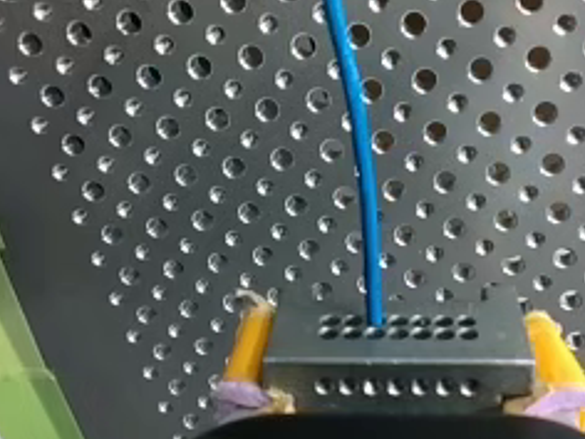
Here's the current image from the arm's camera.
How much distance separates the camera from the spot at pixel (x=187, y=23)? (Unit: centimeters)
27.4
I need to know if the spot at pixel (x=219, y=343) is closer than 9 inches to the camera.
no
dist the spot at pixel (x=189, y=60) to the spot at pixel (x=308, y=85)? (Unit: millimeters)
44
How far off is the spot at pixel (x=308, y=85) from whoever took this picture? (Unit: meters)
0.274
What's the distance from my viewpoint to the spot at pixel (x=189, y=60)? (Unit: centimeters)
28.1
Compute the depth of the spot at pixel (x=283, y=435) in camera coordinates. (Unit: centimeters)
8.3
